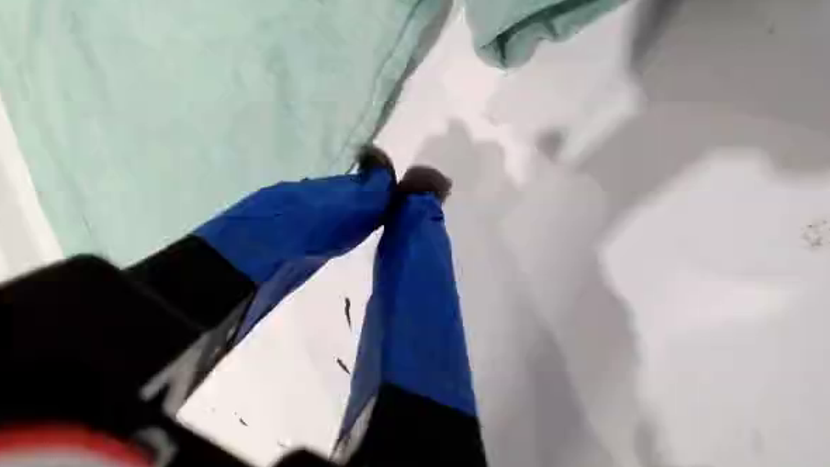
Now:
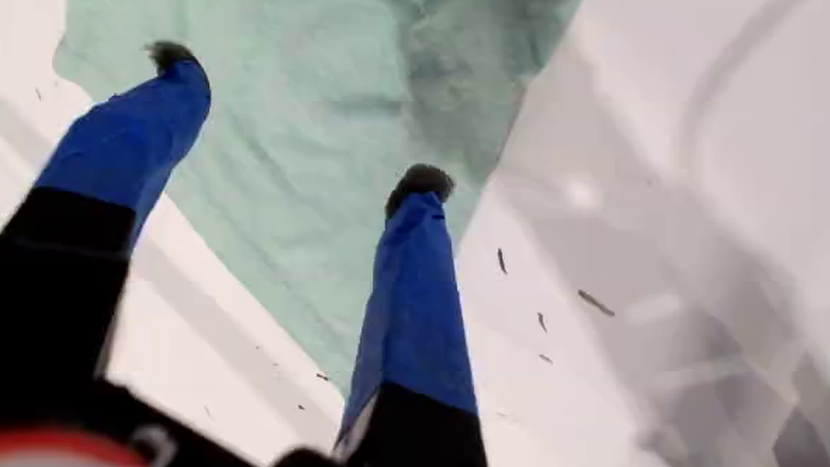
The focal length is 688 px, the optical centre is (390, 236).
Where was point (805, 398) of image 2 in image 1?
out of view
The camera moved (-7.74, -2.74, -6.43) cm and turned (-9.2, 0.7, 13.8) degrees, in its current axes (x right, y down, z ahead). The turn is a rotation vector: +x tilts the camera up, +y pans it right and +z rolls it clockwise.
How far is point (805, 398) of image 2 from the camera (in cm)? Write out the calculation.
Match in image 1: out of view, so can't triangulate
Depth ≈ 23.9 cm
